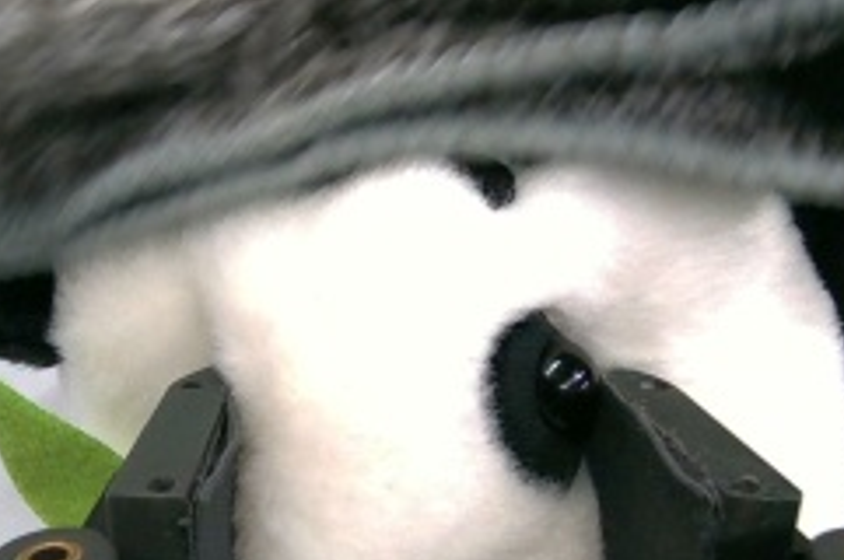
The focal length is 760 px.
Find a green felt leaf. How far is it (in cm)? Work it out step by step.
Position in the image: (57, 460)
Endpoints: (18, 485), (58, 419)
Span in pixels = √((58 - 18)² + (485 - 419)²) = 77 px
Physical span ≈ 1.2 cm
Distance = focal length × physical span / span in pixels = 760 × 1.2 / 77 = 11.8 cm
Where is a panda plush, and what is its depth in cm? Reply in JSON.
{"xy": [327, 183], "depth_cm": 11.2}
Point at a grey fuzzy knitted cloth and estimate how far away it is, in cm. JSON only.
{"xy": [197, 89], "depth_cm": 11.4}
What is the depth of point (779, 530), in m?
0.070
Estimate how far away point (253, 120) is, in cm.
11.0
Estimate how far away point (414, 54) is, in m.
0.108
